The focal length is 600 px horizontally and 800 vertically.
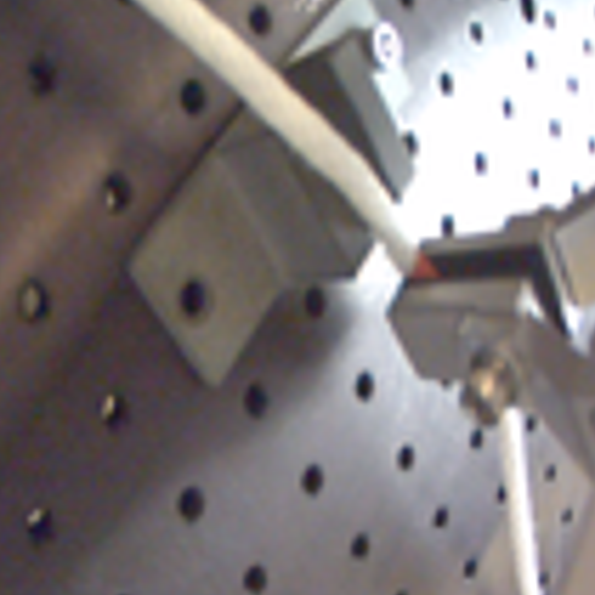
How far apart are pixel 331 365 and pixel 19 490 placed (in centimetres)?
8.2

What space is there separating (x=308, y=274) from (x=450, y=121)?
79mm

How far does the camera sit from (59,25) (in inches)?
4.40

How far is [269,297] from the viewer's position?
0.458 ft

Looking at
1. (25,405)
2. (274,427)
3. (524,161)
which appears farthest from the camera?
(524,161)

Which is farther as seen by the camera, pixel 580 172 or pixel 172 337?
pixel 580 172

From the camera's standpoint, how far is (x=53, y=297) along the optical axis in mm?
113

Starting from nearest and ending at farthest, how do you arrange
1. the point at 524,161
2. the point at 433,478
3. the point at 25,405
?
the point at 25,405, the point at 433,478, the point at 524,161

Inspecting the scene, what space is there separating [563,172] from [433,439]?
11.0 centimetres

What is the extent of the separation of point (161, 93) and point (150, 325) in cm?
3.8

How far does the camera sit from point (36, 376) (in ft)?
0.366

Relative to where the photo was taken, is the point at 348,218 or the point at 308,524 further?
the point at 308,524

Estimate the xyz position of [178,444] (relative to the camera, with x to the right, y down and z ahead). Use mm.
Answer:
(-27, 25, 130)

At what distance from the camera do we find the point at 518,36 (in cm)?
20.8

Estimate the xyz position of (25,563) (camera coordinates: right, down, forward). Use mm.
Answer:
(-56, 41, 110)

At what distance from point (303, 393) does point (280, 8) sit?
0.074 m

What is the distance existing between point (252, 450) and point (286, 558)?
25 mm

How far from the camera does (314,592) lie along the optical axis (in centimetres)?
15.5

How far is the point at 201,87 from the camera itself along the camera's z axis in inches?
5.27

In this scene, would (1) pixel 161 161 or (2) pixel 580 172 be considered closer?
(1) pixel 161 161

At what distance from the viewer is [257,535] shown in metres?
0.143

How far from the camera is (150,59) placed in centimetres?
12.4

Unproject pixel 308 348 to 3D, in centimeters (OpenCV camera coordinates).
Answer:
(0.3, 1.0, 15.1)
